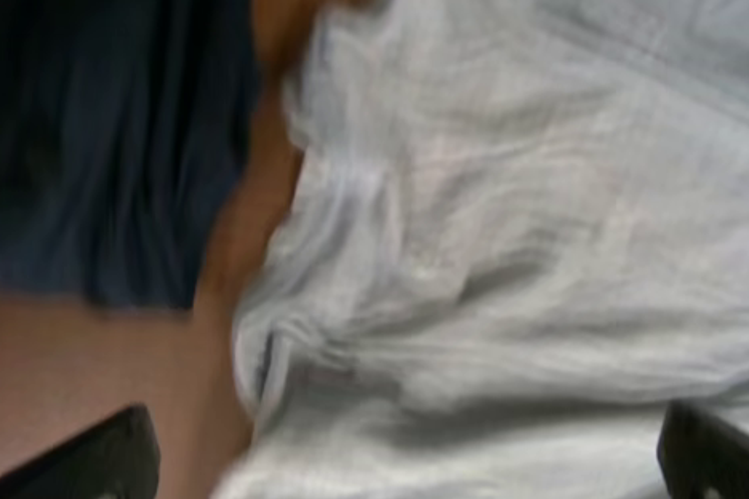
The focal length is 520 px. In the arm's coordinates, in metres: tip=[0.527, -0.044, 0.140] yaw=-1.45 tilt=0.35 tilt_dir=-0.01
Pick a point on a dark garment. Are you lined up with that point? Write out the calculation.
Dark garment: pixel (79, 83)
Going straight down, the gripper lands at: (394, 288)
Error right in the picture ≈ -0.109 m
Error up in the picture ≈ 0.079 m
Picture right, in the arm's axes = (cos(yaw), sin(yaw)) = (cos(-1.45), sin(-1.45)) = (0.121, -0.993)
Picture up, in the arm's axes = (-sin(yaw), cos(yaw)) = (0.993, 0.121)
Move = error right × picture right + error up × picture up = -0.109 × (0.121, -0.993) + 0.079 × (0.993, 0.121) = (0.065, 0.118) m
Target = tip + move = (0.527, -0.044) + (0.065, 0.118) = (0.592, 0.074) m
Distance to move = √(0.065² + 0.118²) = 0.135 m
Lined up (within 0.02 m)? 0.135 ≥ 0.02, so no
